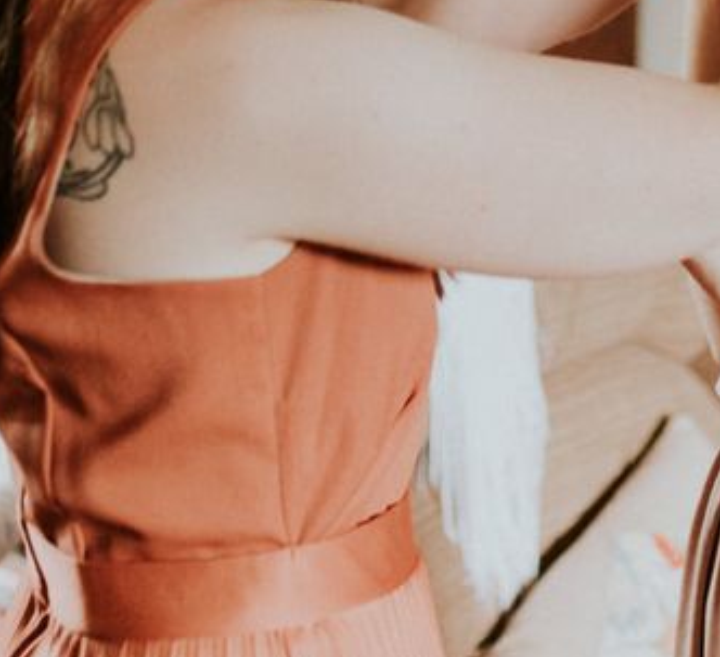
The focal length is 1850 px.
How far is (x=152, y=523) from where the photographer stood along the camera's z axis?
1.12m

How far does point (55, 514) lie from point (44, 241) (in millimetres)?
201

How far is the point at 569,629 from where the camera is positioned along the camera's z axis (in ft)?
8.15

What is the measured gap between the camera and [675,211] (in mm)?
979

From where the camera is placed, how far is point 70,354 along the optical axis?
3.54 feet

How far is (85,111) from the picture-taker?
1015mm

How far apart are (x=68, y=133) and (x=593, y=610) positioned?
167 cm

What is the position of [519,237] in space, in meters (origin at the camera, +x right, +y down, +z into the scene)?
(0.08, -0.05, 0.98)

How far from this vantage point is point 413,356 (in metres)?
1.13

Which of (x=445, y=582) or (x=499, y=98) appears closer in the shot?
(x=499, y=98)

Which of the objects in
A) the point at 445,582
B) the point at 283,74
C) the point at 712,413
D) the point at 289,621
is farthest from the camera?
the point at 712,413

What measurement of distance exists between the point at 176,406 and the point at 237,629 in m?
0.16

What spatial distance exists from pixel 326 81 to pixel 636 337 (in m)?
2.35

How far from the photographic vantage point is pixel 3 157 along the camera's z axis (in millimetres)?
1108

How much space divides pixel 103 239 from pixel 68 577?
10.0 inches

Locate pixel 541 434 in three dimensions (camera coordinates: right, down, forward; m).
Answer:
(0.26, 0.15, 2.69)

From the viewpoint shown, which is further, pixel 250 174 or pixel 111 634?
pixel 111 634

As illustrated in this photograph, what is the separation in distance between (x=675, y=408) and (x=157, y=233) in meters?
2.18

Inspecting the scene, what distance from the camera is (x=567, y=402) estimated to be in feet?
9.77

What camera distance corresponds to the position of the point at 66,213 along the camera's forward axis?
41.1 inches

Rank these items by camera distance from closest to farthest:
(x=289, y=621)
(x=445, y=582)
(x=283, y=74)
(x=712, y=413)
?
1. (x=283, y=74)
2. (x=289, y=621)
3. (x=445, y=582)
4. (x=712, y=413)

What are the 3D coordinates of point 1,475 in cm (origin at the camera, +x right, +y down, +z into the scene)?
(-46, 19, 243)
